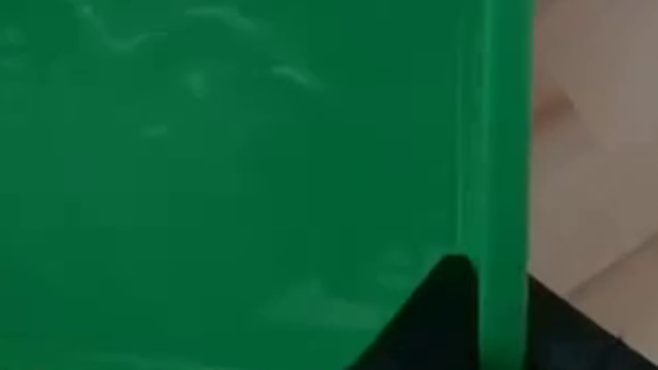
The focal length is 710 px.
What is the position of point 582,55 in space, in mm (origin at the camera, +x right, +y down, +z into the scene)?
(115, -59, 307)

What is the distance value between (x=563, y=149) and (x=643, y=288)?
7.6cm

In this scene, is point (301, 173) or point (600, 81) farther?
point (600, 81)

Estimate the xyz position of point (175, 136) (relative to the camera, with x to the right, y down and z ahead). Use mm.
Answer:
(-52, -17, 252)

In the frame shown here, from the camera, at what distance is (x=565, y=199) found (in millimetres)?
318

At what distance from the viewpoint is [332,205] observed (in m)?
0.239

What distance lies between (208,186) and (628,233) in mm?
192

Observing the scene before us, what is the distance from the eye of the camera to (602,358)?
70 mm

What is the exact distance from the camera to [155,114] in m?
0.253

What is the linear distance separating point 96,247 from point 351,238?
94mm

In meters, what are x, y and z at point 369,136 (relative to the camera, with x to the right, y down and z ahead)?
(0.014, -0.016, 0.234)

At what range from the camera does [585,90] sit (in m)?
0.309

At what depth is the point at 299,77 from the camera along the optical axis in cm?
23.9

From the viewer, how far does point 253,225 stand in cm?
24.7

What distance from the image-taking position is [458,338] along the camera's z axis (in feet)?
0.250

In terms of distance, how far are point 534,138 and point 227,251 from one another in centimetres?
15.3

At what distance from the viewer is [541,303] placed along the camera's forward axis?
0.086 metres

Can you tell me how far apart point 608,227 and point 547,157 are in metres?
0.043

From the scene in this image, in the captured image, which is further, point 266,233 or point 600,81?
point 600,81

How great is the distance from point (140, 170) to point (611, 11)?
0.210 metres
